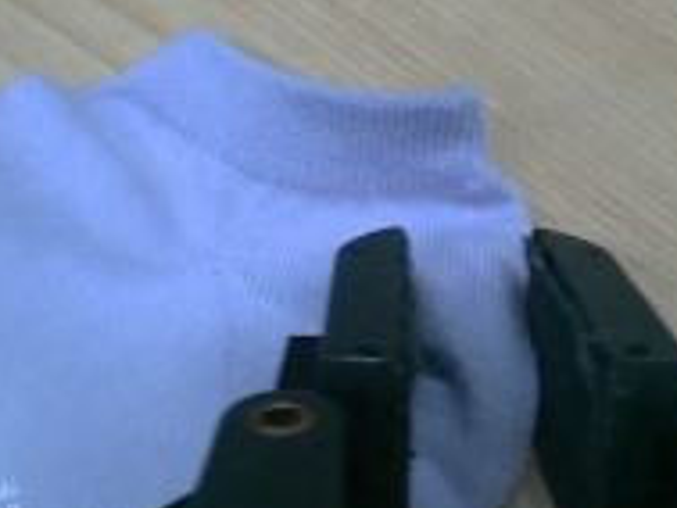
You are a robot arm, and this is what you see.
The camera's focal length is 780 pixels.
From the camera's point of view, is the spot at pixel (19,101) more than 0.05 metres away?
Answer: yes
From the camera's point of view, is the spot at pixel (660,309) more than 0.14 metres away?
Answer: no
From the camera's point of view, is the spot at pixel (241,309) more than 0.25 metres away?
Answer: no
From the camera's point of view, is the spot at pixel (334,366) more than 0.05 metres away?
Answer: yes
